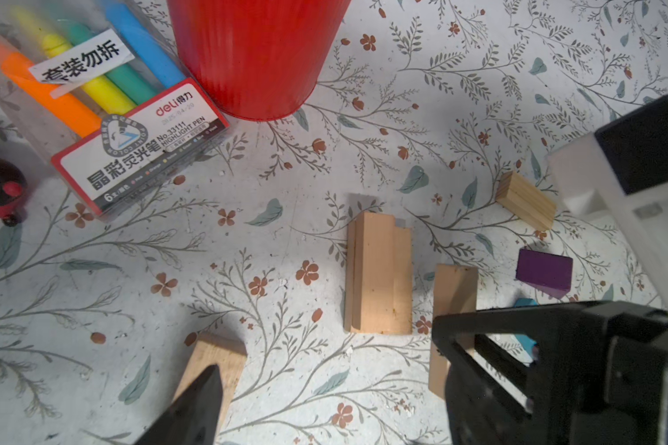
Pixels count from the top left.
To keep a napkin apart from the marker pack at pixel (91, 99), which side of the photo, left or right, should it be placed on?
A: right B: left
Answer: A
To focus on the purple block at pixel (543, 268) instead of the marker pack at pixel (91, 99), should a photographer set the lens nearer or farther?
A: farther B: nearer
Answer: A
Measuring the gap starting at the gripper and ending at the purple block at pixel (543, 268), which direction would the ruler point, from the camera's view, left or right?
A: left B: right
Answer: B
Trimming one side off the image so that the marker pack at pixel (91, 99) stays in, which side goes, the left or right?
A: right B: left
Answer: A
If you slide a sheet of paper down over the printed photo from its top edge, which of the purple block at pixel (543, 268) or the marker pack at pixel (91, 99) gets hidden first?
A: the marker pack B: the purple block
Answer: A
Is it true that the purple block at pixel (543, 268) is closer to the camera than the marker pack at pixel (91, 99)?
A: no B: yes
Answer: A
